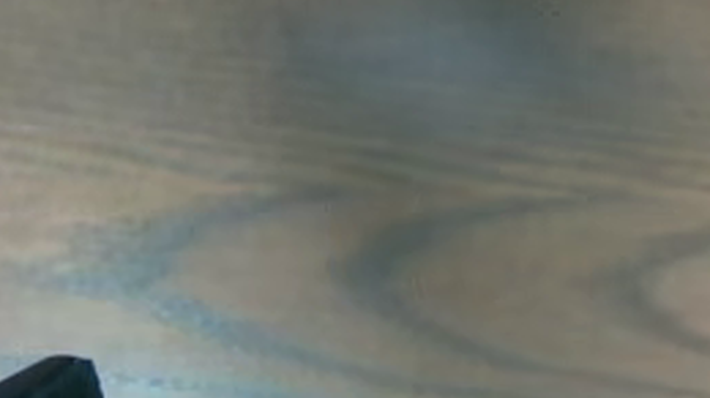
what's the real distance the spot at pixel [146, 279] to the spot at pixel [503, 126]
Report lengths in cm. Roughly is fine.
16 centimetres

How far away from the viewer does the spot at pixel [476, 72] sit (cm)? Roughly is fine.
39 centimetres

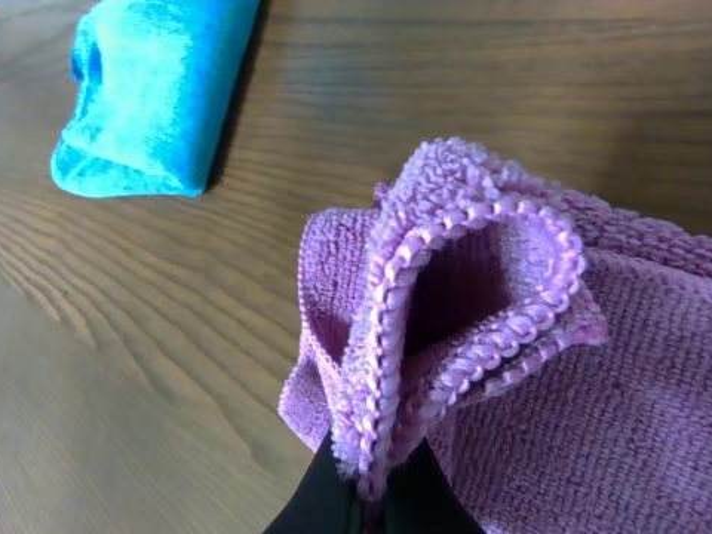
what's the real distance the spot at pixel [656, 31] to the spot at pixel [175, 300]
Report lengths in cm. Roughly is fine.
24 centimetres

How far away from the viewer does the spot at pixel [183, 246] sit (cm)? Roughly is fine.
27 centimetres

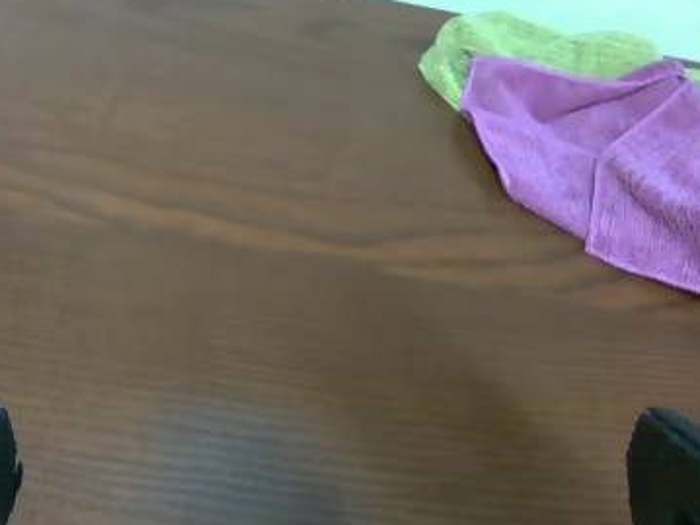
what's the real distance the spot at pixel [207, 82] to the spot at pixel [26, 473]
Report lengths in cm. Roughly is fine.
28 centimetres

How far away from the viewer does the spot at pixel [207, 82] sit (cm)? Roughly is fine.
42 centimetres

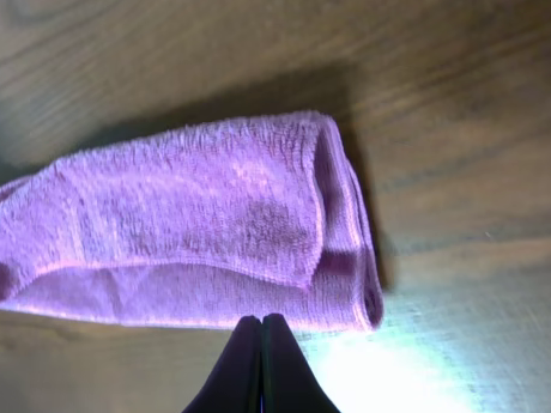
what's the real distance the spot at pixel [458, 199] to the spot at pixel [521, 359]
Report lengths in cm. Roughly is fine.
7 centimetres

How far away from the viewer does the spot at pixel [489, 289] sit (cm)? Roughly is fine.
16 centimetres

